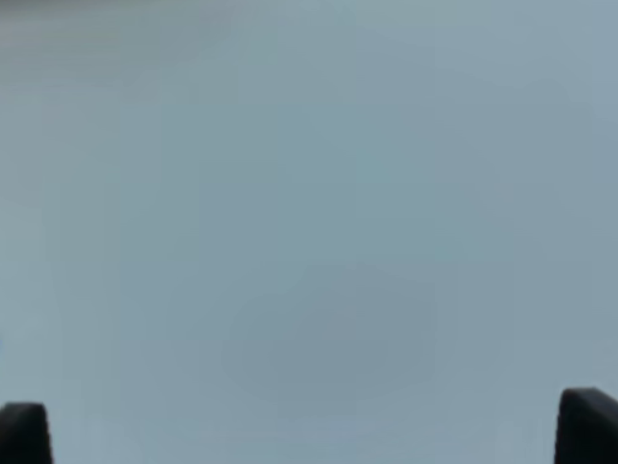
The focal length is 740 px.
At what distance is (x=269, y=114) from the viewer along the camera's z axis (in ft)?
1.159

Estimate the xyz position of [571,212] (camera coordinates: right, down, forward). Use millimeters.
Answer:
(119, -9, 345)

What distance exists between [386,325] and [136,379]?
0.117 meters

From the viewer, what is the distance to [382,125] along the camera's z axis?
352mm

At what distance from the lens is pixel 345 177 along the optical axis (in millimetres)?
348

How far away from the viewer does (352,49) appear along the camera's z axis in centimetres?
35.7

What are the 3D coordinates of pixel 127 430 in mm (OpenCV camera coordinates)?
(-82, 90, 331)

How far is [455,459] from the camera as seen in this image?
0.329 metres

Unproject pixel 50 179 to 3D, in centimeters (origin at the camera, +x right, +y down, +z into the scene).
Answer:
(-12.3, -2.5, 34.9)

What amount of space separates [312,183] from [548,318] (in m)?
0.122

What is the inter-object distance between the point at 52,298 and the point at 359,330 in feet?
0.470

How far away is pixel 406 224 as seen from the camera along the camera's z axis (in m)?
0.345

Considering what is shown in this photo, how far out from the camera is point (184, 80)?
0.356 metres

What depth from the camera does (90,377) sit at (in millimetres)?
335

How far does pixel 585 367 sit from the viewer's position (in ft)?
1.098

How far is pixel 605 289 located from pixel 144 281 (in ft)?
0.685

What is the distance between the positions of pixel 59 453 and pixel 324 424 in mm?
120

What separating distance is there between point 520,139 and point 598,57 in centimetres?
5.3
